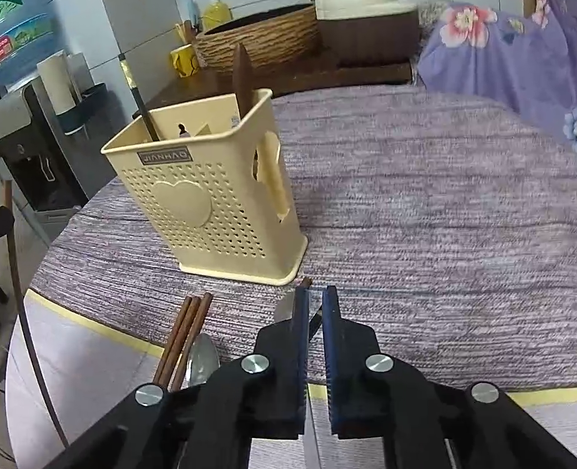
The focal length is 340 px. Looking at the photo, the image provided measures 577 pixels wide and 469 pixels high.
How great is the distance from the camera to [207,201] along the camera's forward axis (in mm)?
252

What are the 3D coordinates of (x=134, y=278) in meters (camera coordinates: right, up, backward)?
(-0.177, -0.052, -0.365)

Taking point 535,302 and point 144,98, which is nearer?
point 535,302

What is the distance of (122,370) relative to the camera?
0.906 feet

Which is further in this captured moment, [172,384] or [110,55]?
[110,55]

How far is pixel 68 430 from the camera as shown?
23.3 centimetres

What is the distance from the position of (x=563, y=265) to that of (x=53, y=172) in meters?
1.177

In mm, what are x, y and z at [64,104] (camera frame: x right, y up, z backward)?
(-629, 341, -746)

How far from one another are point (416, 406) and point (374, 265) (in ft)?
0.776

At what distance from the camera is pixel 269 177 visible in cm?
25.5

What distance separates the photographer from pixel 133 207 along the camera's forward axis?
1.582 feet

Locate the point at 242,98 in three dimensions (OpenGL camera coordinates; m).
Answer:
(-0.036, 0.101, -0.242)

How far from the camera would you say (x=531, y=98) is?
0.570m

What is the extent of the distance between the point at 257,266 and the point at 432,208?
0.596 ft

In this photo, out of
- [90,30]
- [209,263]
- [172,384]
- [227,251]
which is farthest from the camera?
[90,30]

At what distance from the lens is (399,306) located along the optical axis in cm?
25.7

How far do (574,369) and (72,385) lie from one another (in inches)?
17.13

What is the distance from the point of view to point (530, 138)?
1.144ft

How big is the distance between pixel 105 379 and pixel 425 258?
12.48 inches

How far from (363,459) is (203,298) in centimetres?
19.9

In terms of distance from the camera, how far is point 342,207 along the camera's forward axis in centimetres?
36.0

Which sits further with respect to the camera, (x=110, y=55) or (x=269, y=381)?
(x=110, y=55)

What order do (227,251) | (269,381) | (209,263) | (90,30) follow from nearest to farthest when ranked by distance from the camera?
(269,381), (227,251), (209,263), (90,30)
